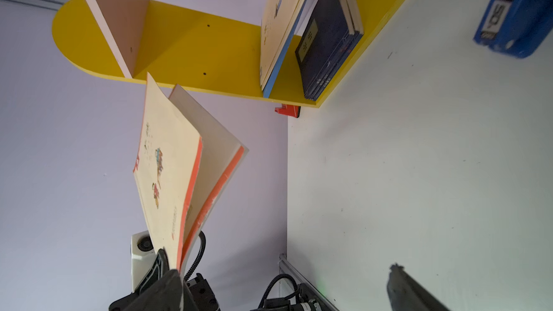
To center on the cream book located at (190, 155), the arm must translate left.
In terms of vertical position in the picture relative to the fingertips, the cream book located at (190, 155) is further up.
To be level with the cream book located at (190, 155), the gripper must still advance 69mm.
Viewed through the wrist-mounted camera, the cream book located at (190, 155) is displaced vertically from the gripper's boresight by 26mm up.
